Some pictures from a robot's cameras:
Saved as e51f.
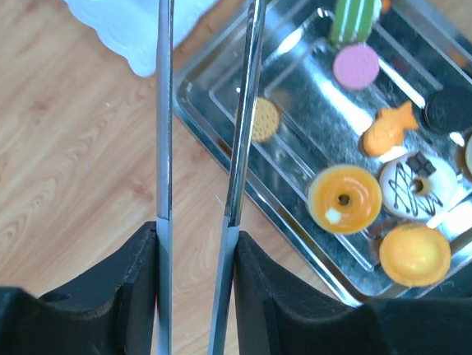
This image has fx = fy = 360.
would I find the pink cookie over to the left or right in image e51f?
right
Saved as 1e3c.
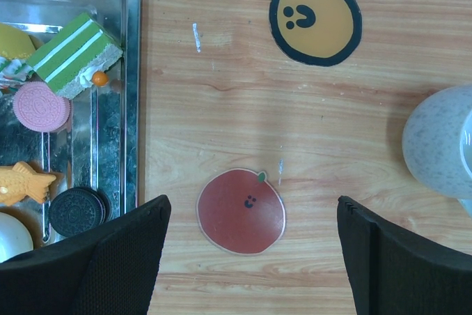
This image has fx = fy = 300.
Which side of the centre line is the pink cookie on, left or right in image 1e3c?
left
